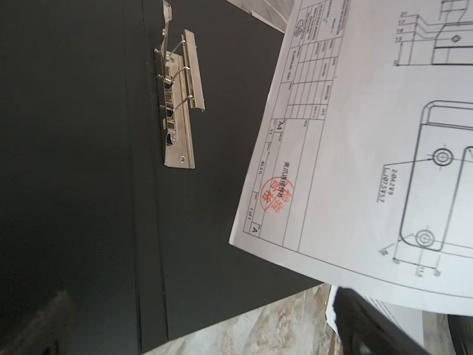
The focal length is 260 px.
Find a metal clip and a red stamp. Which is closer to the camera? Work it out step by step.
Metal clip: at (179, 80), depth ~ 22.7 cm
Red stamp: at (276, 195), depth ~ 15.5 cm
Comparison: 15.5 < 22.7
Closer to the camera: red stamp
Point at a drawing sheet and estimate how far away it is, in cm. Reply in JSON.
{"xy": [415, 193], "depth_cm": 11.5}
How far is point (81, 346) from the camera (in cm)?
12.8
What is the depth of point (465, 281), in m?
0.103
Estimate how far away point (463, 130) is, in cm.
11.0
